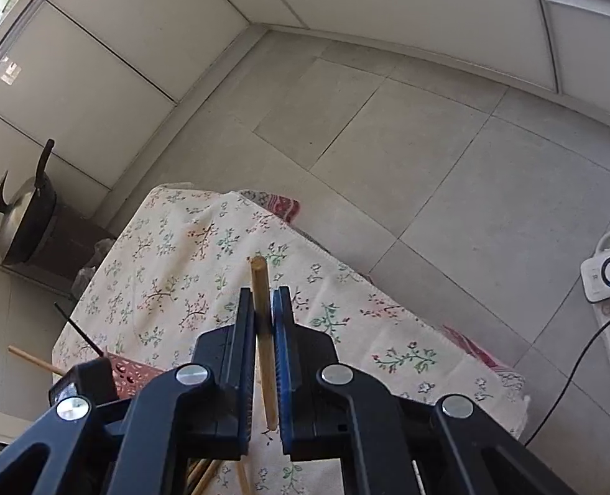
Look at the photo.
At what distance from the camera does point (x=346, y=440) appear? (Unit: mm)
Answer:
Maybe 70 mm.
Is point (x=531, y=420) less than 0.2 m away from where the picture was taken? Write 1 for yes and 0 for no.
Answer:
0
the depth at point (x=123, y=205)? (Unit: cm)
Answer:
Close to 136.3 cm.
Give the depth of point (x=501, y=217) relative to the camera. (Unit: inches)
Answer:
22.2 in from the camera.
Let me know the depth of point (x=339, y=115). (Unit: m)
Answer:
The depth is 0.885 m.
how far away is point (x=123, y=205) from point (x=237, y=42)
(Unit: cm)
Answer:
~76.9 cm
